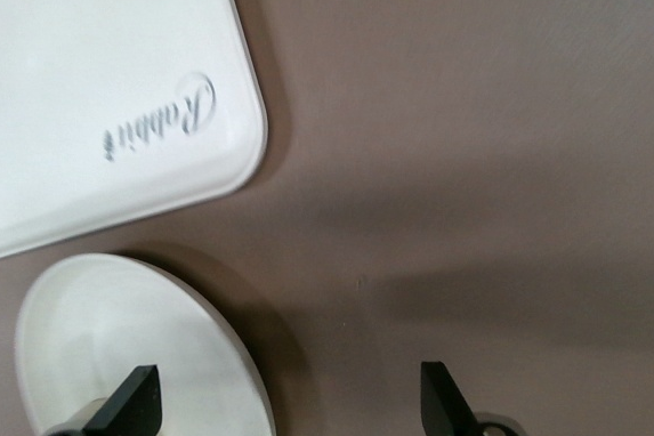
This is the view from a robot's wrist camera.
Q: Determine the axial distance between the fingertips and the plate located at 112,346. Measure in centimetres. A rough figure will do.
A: About 13 cm.
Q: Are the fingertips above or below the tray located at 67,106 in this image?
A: The fingertips appear below the tray located at 67,106 in the image.
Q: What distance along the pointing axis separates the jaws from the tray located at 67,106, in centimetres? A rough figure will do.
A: Approximately 12 cm.
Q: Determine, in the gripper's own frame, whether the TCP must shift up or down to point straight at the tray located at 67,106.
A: In the gripper's frame, pointing straight at the tray located at 67,106 requires the gripper to move up.
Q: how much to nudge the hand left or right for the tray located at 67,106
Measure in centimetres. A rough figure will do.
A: 14 cm to the left.
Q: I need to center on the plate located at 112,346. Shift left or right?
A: It's left for the plate located at 112,346.
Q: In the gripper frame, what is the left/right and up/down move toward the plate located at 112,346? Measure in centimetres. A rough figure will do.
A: Move the gripper 13 cm to the left and 5 cm down.
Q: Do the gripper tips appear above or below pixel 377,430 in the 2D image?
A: The gripper tips appear above pixel 377,430 in the 2D image.
